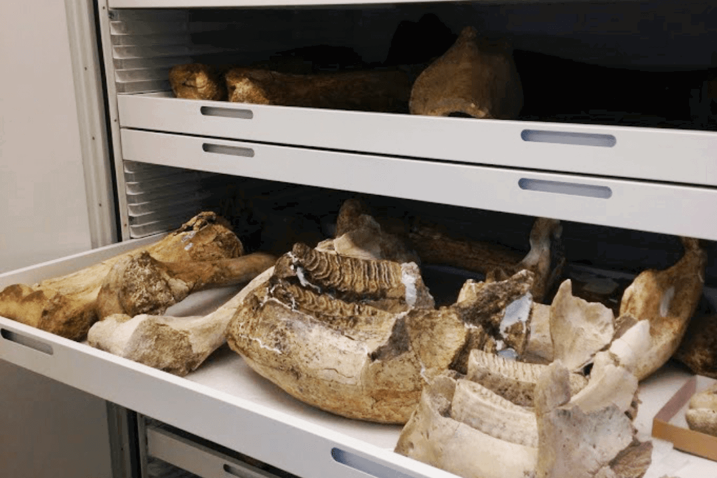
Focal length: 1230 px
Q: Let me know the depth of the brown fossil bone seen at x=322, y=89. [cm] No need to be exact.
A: 223 cm.
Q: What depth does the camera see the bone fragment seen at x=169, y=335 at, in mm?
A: 2015 mm.
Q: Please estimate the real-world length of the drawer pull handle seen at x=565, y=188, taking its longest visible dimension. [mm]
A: 138 mm.
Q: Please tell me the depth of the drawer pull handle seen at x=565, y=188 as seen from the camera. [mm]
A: 1805 mm.
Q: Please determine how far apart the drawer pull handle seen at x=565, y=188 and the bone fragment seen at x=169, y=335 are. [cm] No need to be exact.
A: 69 cm.
